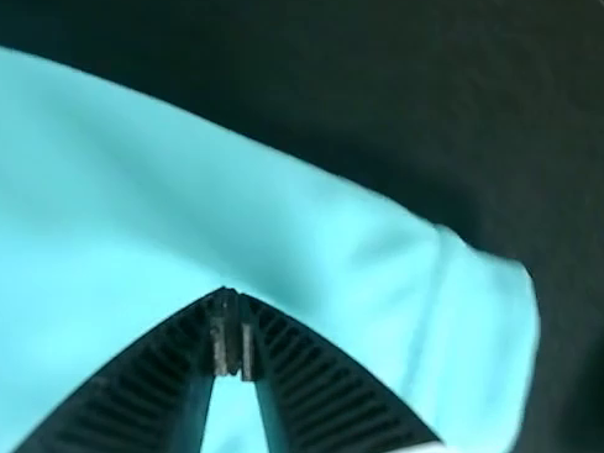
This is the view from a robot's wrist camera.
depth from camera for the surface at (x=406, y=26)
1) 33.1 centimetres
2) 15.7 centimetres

2

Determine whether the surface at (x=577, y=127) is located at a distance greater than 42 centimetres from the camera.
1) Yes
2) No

2

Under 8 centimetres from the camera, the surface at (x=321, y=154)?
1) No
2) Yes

1

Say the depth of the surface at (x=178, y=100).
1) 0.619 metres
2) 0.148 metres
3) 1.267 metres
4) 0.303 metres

2

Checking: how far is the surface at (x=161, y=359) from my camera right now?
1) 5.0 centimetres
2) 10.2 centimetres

2

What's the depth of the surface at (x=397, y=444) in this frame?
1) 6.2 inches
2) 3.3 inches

2

